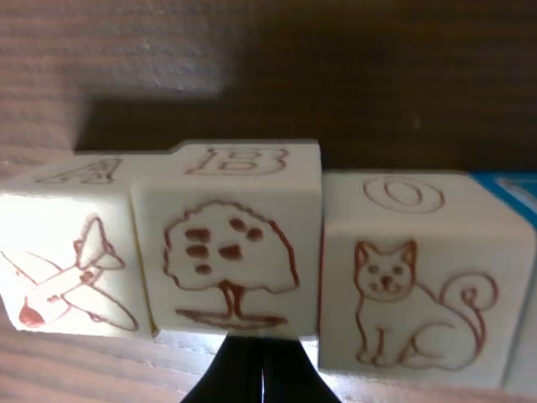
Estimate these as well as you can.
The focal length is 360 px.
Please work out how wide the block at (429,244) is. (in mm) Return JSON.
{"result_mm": 29}
